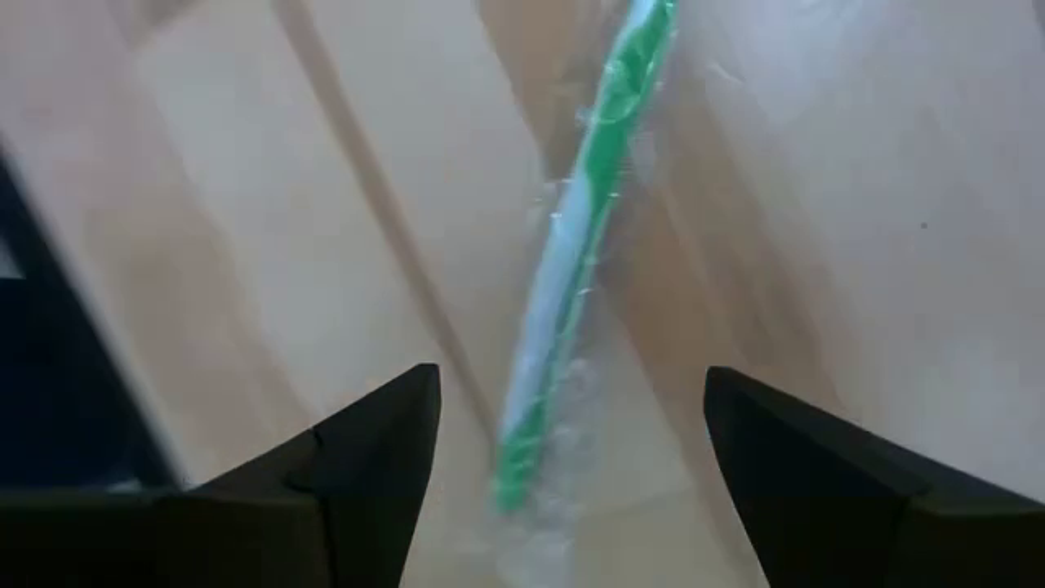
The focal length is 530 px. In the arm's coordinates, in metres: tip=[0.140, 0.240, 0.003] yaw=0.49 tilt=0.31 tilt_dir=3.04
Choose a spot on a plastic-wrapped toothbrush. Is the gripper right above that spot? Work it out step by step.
Plastic-wrapped toothbrush: pixel (629, 72)
Spot straight below the gripper: (584, 364)
Error right in the image: about 0.008 m
Error up in the image: about 0.062 m
Image right, in the arm's axes = (cos(yaw), sin(yaw)) = (cos(0.49), sin(0.49)) = (0.882, 0.471)
Image up, in the arm's axes = (-sin(yaw), cos(yaw)) = (-0.471, 0.882)
Move = error right * image right + error up * image up = 0.008 * (0.882, 0.471) + 0.062 * (-0.471, 0.882) = (-0.022, 0.058) m
Goal = tip + move = (0.140, 0.240) + (-0.022, 0.058) = (0.118, 0.298) m
Distance to move = sqrt((-0.022)^2 + 0.058^2) = 0.062 m
Lined up (within 0.02 m)? 0.062 >= 0.02, so no
